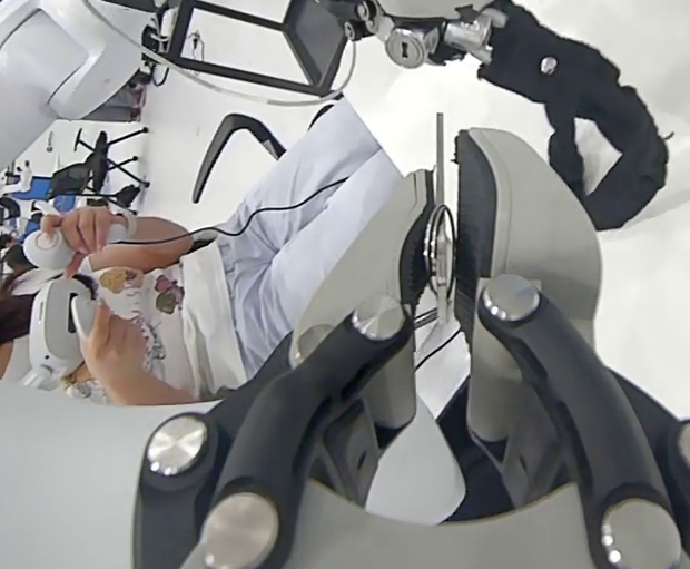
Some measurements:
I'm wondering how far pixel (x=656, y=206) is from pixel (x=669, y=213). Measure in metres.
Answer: It comes to 0.011m.
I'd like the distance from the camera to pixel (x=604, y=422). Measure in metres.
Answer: Maybe 0.068m.
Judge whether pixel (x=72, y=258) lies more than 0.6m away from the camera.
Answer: Yes
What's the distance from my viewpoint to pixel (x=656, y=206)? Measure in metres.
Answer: About 0.345m from the camera.
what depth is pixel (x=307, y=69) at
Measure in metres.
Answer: Depth: 1.240m.
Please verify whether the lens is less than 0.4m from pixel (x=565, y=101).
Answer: Yes
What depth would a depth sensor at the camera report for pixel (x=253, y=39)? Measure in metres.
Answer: It's roughly 2.681m from the lens.
